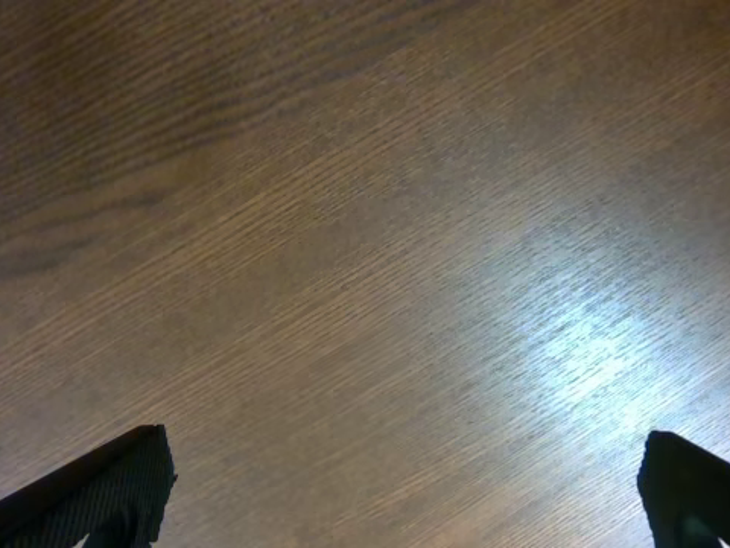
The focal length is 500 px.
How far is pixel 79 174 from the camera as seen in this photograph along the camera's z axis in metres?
0.21

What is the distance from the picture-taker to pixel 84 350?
0.23 metres

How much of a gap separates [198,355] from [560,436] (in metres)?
0.19

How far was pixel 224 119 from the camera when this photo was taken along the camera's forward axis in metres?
0.21

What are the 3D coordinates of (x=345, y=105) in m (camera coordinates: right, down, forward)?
(-0.008, -0.071, 0.208)

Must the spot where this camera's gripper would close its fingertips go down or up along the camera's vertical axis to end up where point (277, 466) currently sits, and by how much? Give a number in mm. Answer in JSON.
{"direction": "down", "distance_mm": 62}

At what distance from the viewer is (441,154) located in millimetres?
215

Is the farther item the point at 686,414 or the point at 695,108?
the point at 686,414

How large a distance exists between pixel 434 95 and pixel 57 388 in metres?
0.21

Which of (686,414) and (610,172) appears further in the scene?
(686,414)

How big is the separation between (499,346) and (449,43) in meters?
0.14

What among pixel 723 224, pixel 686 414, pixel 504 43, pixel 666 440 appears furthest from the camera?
pixel 686 414

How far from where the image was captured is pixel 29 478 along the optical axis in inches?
9.57

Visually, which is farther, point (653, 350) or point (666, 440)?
point (653, 350)

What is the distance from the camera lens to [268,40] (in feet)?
0.66

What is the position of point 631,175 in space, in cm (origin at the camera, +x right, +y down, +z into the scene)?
(12.6, -4.6, 22.4)

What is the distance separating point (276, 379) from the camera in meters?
0.24

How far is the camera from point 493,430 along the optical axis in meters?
0.25

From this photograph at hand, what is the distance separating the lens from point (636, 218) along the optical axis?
0.23 metres

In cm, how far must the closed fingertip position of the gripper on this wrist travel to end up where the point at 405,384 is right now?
15.1

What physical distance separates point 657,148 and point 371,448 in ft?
0.66

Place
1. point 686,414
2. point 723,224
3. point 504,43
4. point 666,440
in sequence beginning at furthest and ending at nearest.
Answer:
point 686,414 > point 723,224 > point 504,43 > point 666,440

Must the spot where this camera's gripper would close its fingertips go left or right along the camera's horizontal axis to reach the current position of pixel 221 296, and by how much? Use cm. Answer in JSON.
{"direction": "left", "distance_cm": 7.0}

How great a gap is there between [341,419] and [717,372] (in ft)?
0.67

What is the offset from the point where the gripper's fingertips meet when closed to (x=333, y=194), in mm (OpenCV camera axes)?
(-20, -69, 122)

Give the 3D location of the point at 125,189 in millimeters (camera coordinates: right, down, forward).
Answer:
(-99, -35, 211)

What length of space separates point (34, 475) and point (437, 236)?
0.22m
